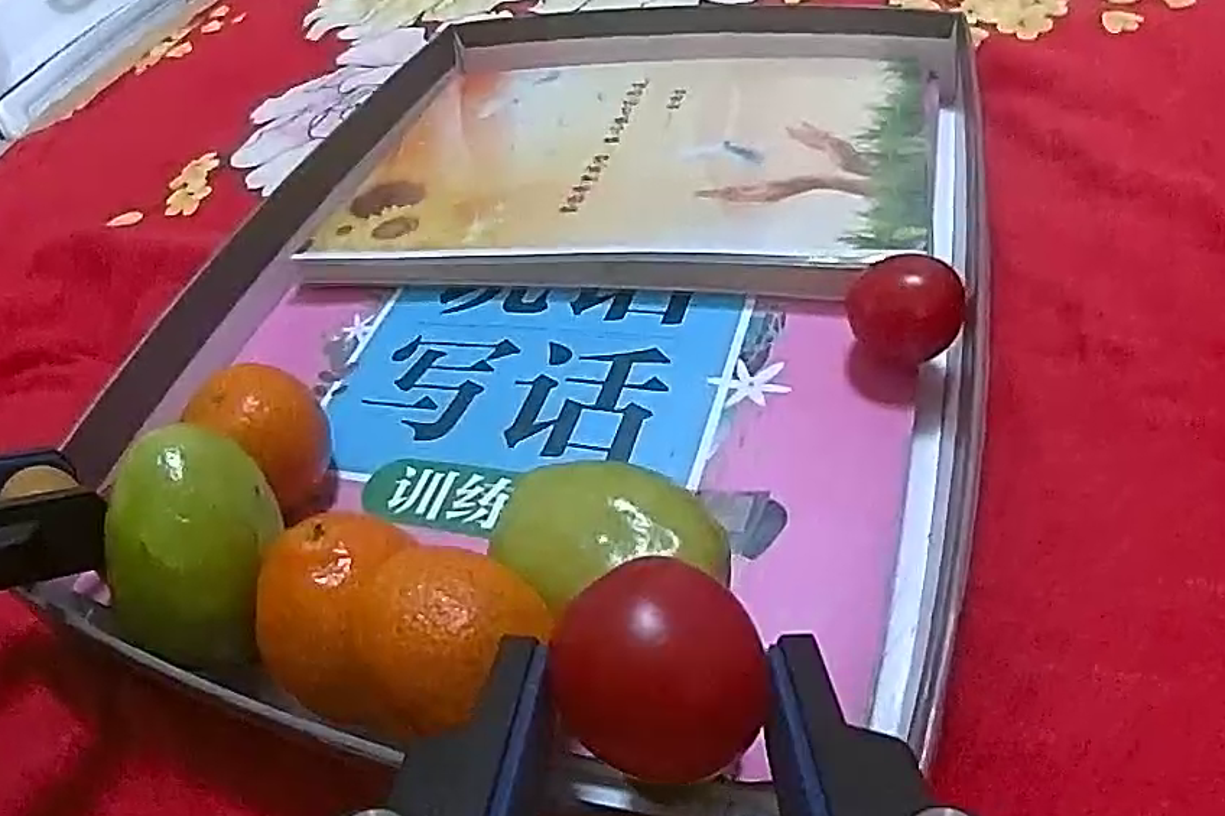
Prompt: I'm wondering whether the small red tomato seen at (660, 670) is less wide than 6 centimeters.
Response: yes

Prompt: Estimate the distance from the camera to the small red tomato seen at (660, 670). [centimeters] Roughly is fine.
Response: 11

